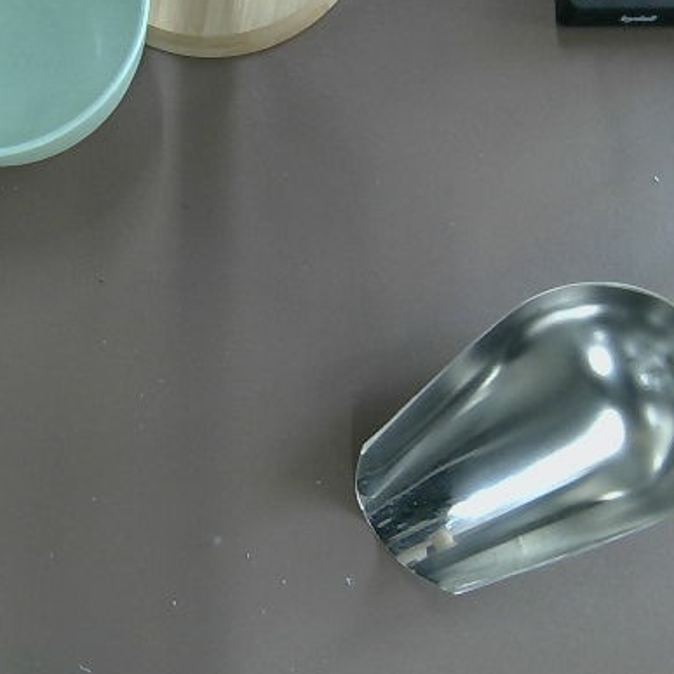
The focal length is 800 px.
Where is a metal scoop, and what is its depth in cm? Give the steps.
Location: (573, 425)
Endpoints: (542, 293), (629, 531)
Span in pixels = √((629 − 542)² + (531 − 293)²) = 253 px
Real span ≈ 10.3 cm
Depth = focal length × real span / span in pixels = 800 × 10.3 / 253 = 32.6 cm
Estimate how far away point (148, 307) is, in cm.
36.5
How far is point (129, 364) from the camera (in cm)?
36.2
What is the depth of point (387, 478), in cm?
33.6
